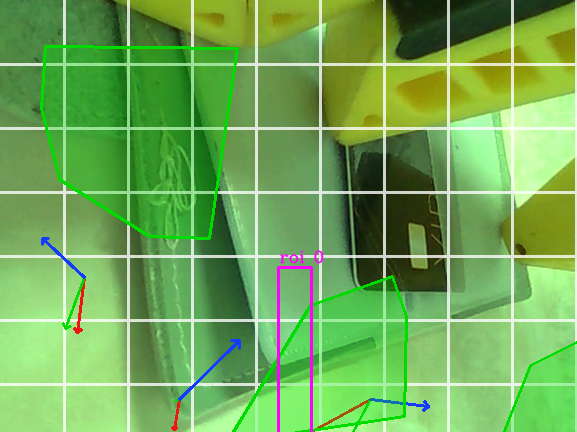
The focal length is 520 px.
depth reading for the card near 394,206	5 inches.
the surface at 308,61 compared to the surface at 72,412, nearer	The surface at 72,412.
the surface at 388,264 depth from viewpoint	5 inches.
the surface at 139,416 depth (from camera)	3 inches.
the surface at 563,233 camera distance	6 inches.
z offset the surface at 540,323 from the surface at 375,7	6 inches.
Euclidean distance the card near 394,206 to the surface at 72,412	3 inches.
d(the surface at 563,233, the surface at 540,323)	3 inches.
